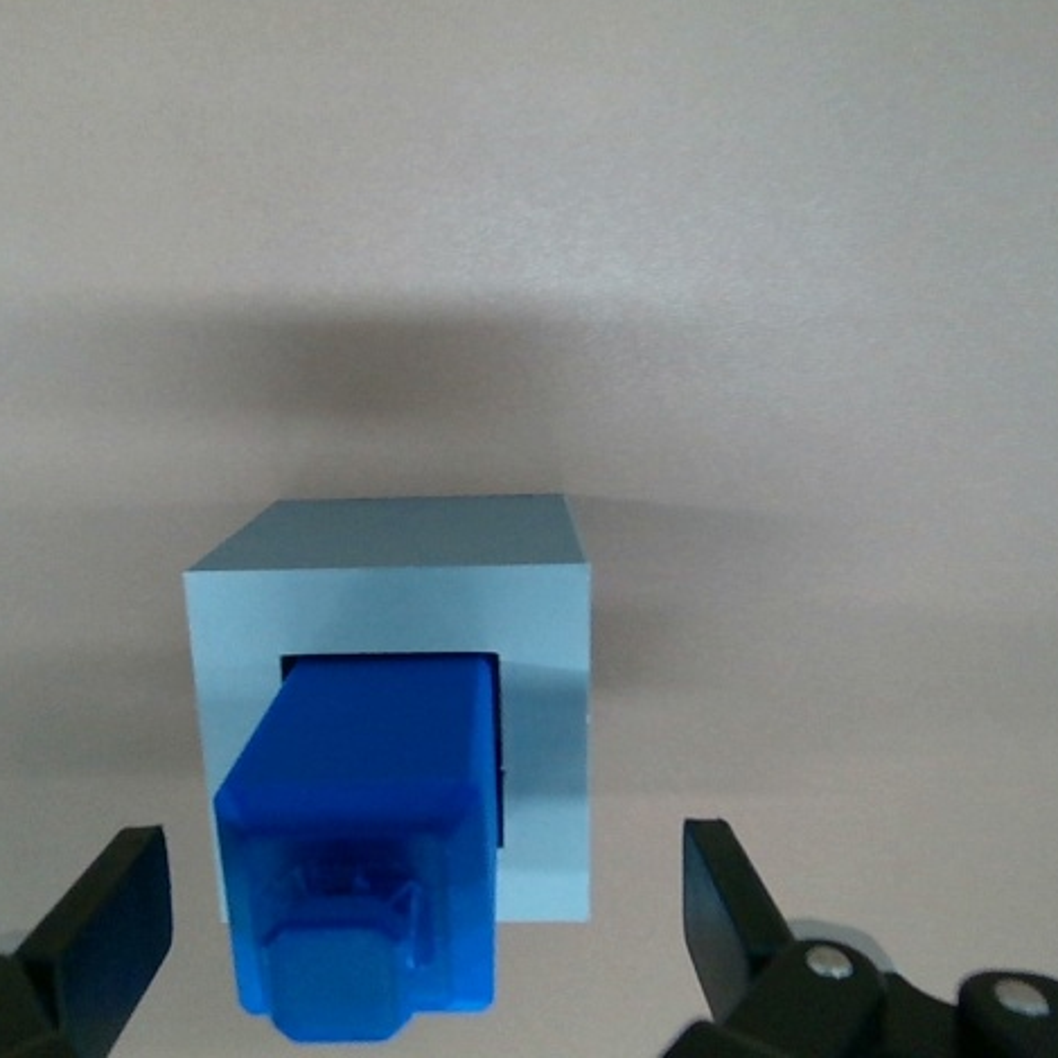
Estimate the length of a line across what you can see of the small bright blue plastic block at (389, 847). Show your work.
Actual size ≈ 4.3 cm
Opposite edges: (223, 851), (495, 845)
Size in pixels = √((495 − 223)² + (851 − 845)²) = 272 px
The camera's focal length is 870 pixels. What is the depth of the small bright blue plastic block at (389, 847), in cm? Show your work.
Depth = focal length × actual size ÷ size in pixels = 870 × 4.3 ÷ 272 = 13.8 cm
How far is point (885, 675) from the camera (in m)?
0.28
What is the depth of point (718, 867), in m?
0.12
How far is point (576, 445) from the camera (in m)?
0.27
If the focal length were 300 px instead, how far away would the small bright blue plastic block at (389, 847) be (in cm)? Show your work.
Depth = focal length × actual size ÷ size in pixels = 300 × 4.3 ÷ 272 = 4.7 cm
